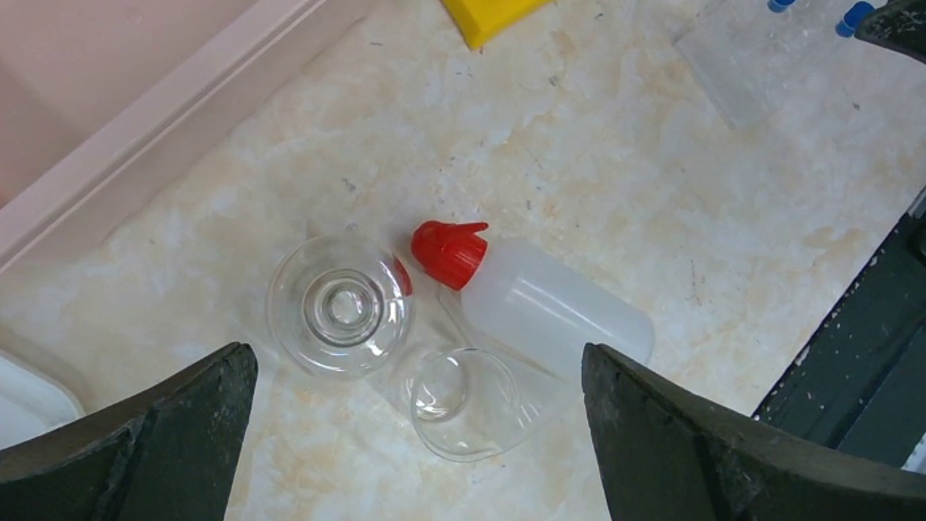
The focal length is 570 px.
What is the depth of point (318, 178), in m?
0.35
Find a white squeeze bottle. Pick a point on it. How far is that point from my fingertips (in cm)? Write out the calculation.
Where the fingertips would meet: at (416, 359), depth ≈ 14.9 cm
White squeeze bottle: at (533, 304), depth ≈ 32.1 cm
Forward = object depth - fingertip depth = 32.1 - 14.9 = 17.2 cm
Right of the fingertips ≈ 6.6 cm
Down from the fingertips ≈ -0.9 cm
Straight-line distance = √(forward² + right² + down²) = √(17.2² + 6.6² + (-0.9)²) = 18.4 cm
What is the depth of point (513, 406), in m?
0.36
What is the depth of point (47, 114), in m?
0.32
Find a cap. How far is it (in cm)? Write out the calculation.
Position in the image: (447, 245)
Opposite edges: (412, 253), (482, 257)
Span in pixels = √((482 - 412)² + (257 - 253)²) = 70 px
Actual span ≈ 3.9 cm
Depth = focal length × actual span / span in pixels = 570 × 3.9 / 70 = 31.8 cm
